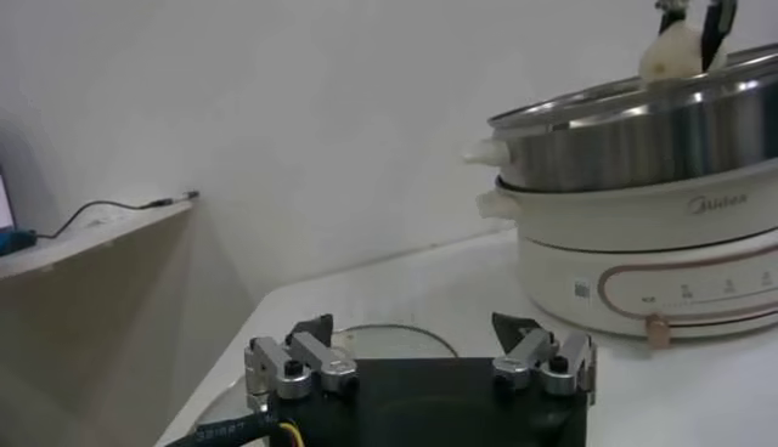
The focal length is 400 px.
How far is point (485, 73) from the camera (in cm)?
69.3
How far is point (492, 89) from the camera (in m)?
0.700
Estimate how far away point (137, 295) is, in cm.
81.2
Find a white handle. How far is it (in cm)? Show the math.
Location: (488, 152)
Endpoints: (463, 152), (508, 152)
Size in pixels = 508 - 463 = 45 px
Actual size ≈ 4.9 cm
Depth = focal length × actual size / size in pixels = 400 × 4.9 / 45 = 43.6 cm
